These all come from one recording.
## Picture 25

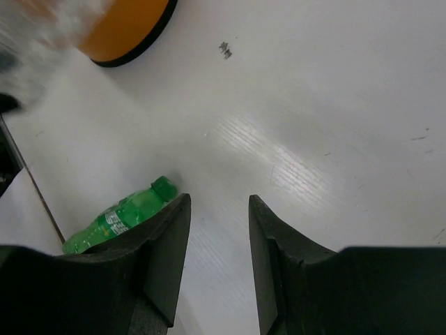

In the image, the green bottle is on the left.
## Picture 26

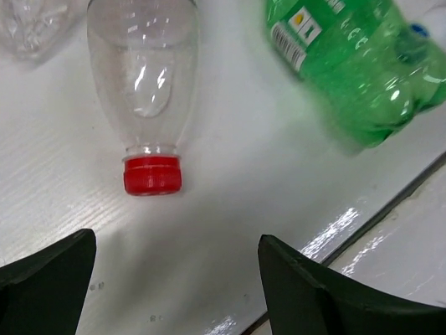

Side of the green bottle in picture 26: right.
